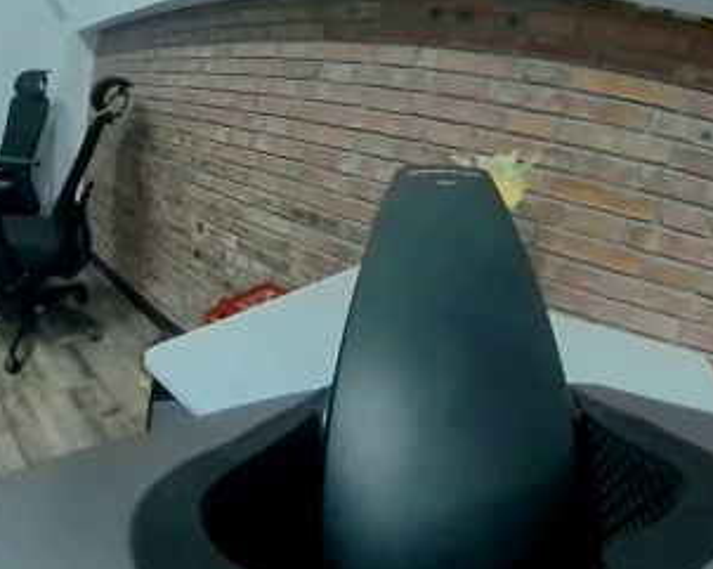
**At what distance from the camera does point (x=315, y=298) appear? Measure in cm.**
64.7 cm

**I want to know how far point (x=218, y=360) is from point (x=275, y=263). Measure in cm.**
68.2 cm

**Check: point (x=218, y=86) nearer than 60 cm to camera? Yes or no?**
no

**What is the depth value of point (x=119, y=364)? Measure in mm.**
1447 mm

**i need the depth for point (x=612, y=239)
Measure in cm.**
58.7 cm

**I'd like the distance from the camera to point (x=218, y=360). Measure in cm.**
46.4 cm

